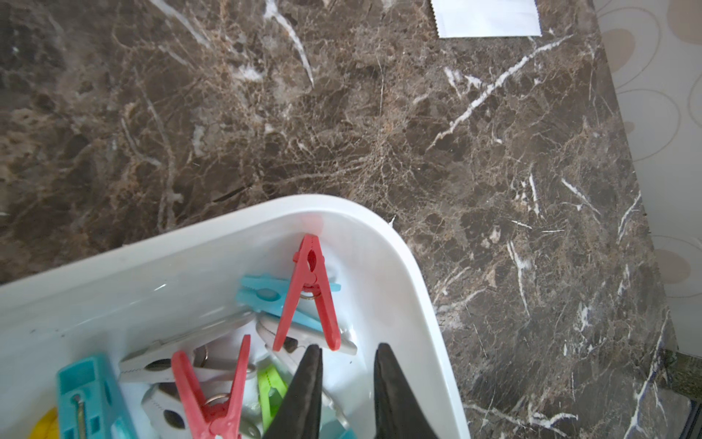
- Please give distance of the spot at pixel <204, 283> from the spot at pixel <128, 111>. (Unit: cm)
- 8.8 centimeters
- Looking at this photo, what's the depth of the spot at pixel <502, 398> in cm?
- 21.1 centimeters
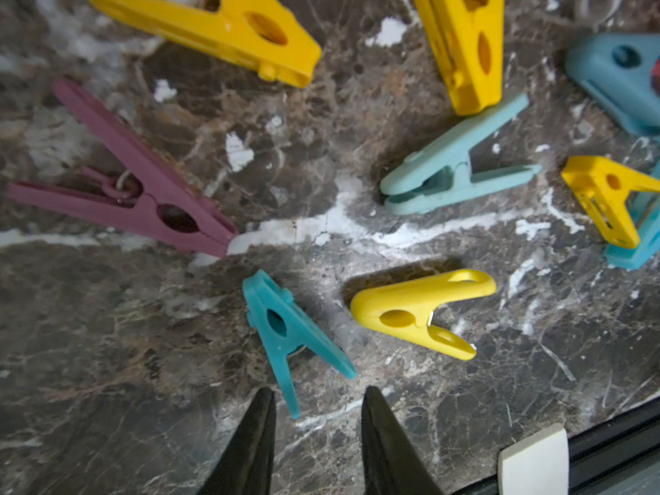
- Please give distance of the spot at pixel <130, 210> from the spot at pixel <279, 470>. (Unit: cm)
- 11.9 centimeters
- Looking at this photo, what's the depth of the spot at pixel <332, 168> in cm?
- 9.8 centimeters
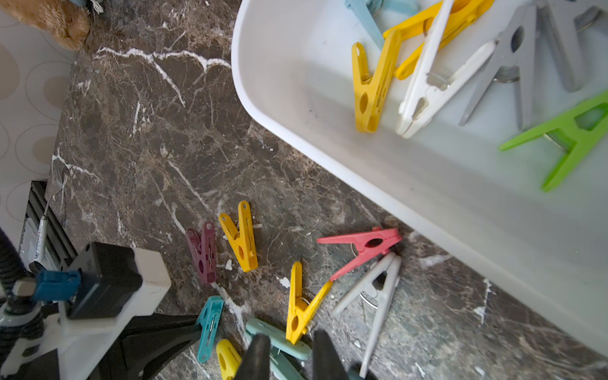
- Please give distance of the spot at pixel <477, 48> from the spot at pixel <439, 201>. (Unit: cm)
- 8.2 centimeters
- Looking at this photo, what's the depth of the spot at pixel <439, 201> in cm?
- 15.3 centimeters
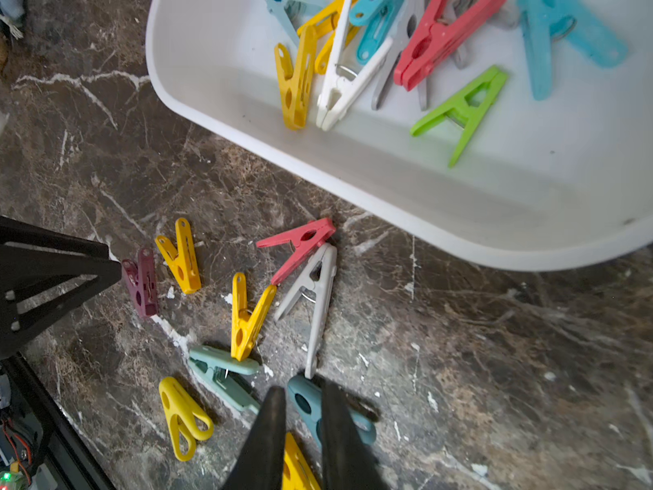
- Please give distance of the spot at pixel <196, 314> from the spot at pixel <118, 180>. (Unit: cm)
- 15.1 centimeters
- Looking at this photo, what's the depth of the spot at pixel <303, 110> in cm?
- 17.8 centimeters
